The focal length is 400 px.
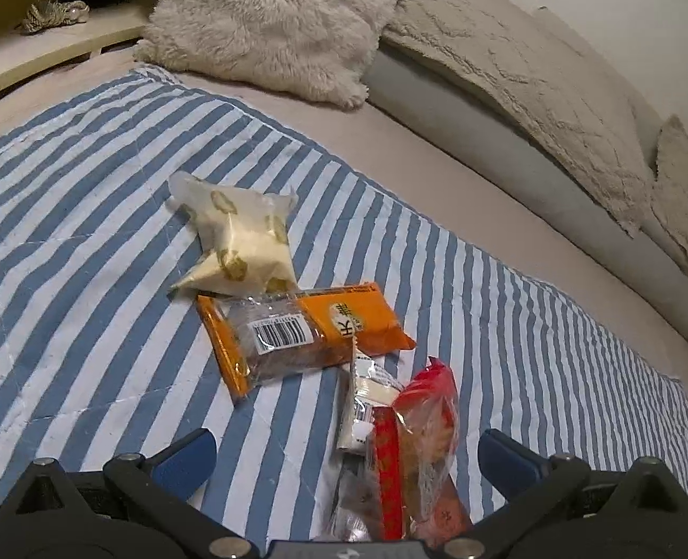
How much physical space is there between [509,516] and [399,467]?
0.296 ft

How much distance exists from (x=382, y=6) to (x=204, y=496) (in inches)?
24.86

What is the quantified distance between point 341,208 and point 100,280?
21.4 cm

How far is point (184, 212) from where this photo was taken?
243 millimetres

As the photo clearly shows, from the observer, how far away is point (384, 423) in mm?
148

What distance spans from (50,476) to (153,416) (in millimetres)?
92

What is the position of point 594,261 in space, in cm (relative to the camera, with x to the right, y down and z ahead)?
(55.5, -5.9, 75.9)

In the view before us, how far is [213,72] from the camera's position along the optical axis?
0.429 m

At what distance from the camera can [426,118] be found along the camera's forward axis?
670mm

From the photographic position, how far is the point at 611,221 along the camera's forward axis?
0.724 m

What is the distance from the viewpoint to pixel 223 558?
0.050 m

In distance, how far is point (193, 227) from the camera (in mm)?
241

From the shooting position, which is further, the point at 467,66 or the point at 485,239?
the point at 467,66

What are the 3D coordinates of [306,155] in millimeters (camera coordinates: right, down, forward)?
(-35, -118, 364)

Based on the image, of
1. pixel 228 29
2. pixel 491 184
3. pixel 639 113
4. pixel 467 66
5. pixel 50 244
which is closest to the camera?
pixel 50 244

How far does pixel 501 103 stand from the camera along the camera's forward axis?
2.066 ft

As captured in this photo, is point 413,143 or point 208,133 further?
point 413,143

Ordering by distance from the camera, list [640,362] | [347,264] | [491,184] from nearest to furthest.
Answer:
[347,264], [640,362], [491,184]

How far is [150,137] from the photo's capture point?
0.850ft

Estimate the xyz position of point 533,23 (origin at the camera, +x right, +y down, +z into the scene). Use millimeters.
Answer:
(430, -622, 713)

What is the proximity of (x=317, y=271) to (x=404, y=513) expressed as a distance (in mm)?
175

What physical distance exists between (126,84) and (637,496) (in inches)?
16.58

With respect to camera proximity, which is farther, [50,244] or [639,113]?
[639,113]
